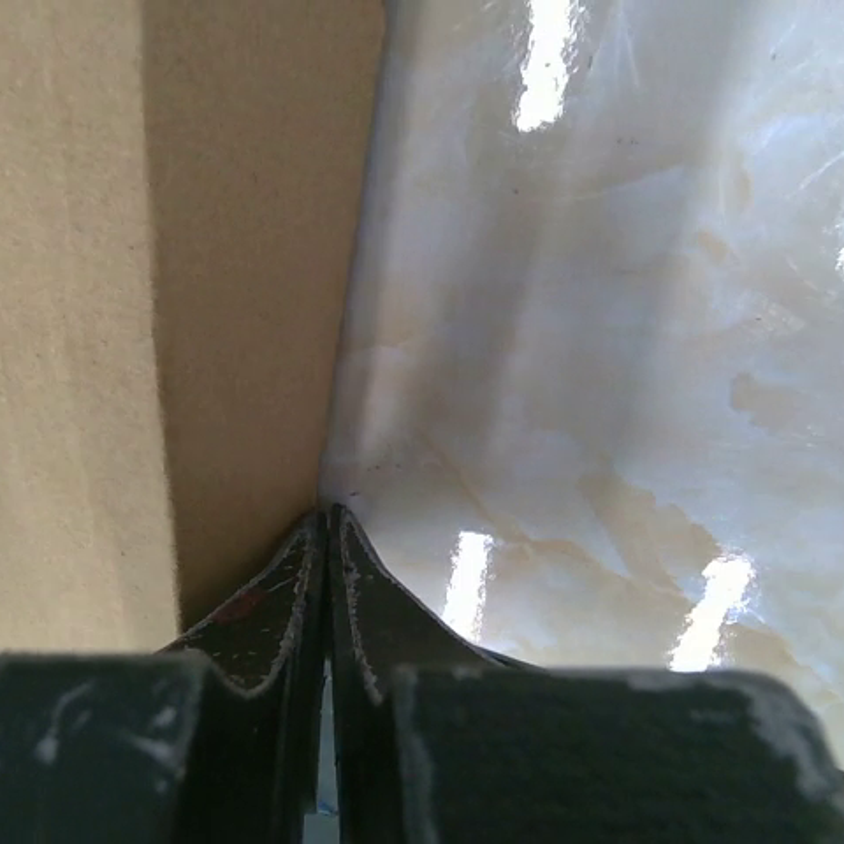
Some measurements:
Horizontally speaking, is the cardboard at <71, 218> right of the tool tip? Nope.
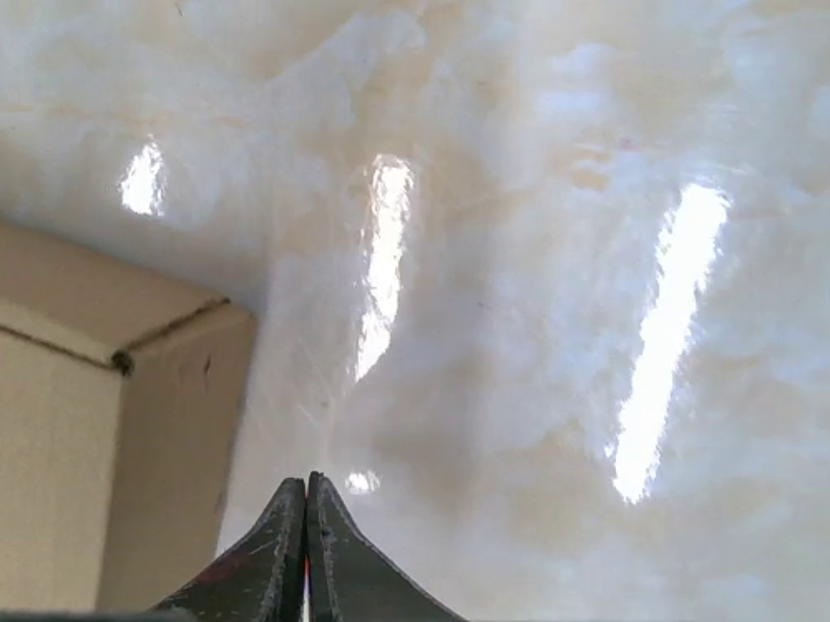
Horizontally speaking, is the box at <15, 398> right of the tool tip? Nope.
